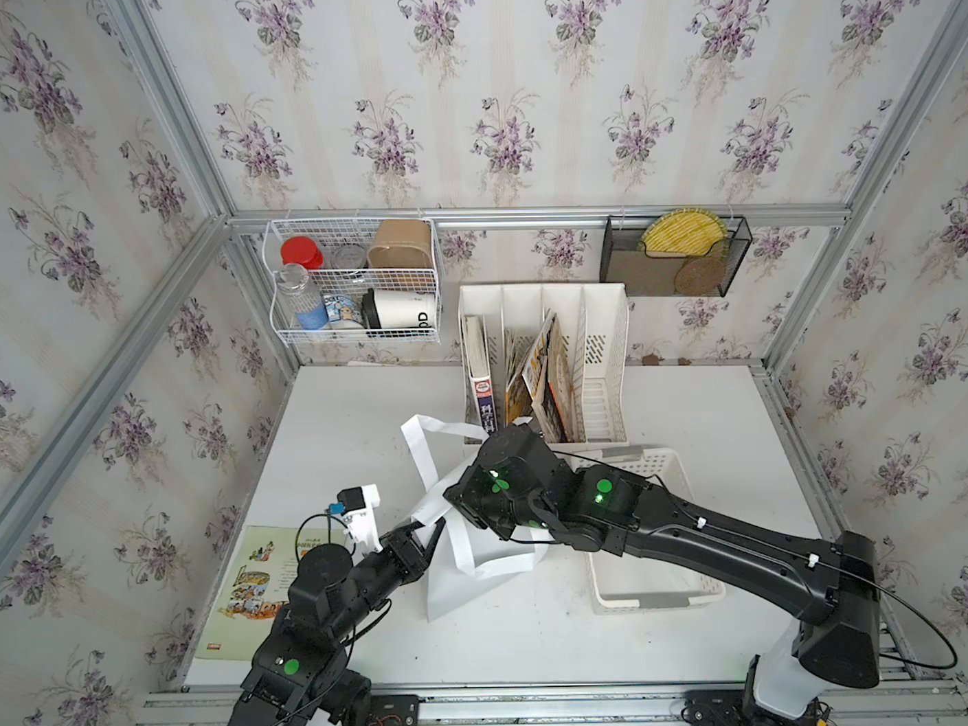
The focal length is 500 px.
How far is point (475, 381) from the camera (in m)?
0.863
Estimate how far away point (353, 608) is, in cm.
59.1
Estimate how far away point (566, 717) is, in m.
0.760
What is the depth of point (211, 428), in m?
0.948
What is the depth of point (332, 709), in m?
0.631
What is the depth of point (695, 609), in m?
0.848
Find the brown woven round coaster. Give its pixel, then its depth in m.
(694, 276), 0.987 m
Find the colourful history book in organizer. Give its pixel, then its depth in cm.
(558, 405), 94.6 cm
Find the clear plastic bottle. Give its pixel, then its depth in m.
(302, 302), 0.928 m
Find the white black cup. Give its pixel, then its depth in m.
(380, 309), 0.938 m
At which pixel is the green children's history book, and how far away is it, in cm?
(242, 608), 85.4 cm
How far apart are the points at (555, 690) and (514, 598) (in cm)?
15.4
